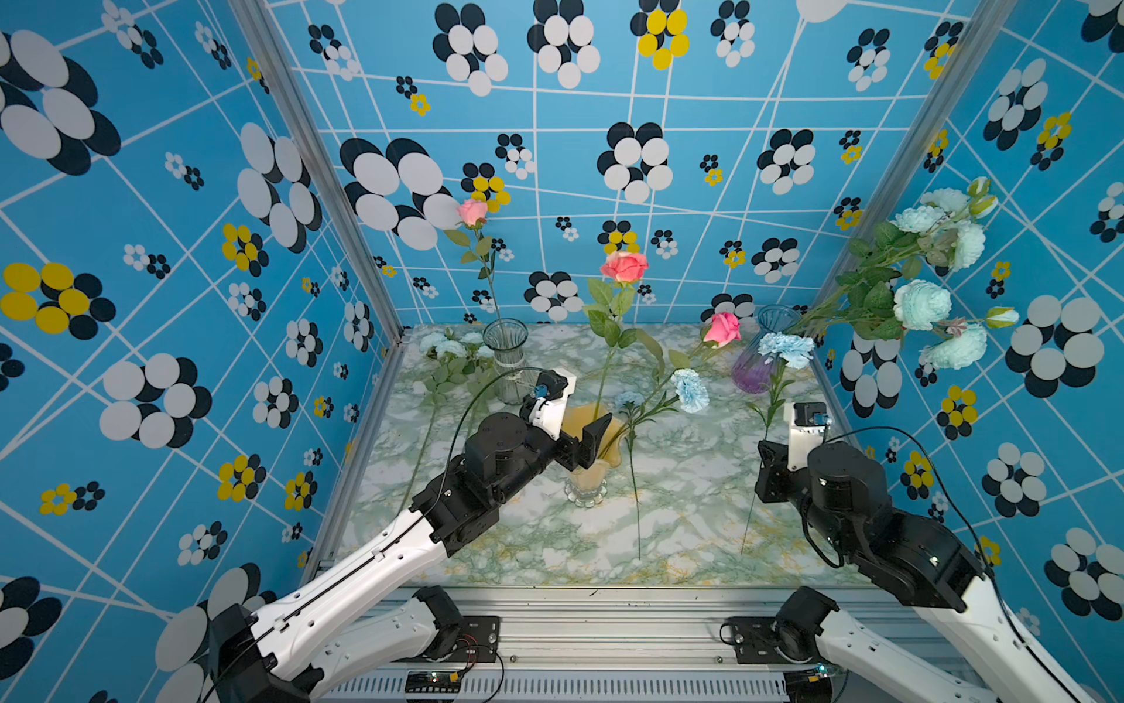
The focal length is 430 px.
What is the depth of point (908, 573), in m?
0.43
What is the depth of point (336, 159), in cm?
89.2
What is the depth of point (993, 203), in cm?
61.7
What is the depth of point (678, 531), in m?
0.88
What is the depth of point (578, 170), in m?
0.92
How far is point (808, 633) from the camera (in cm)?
63.3
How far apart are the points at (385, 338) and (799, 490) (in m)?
1.10
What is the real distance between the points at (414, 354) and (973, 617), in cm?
115.8
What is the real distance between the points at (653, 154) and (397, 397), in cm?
82.5
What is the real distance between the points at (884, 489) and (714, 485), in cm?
49.5
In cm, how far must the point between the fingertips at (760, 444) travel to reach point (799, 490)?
13.2
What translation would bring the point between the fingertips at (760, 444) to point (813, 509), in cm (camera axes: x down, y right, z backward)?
5.2, -0.2, 15.5
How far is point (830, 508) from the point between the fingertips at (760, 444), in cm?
20.3
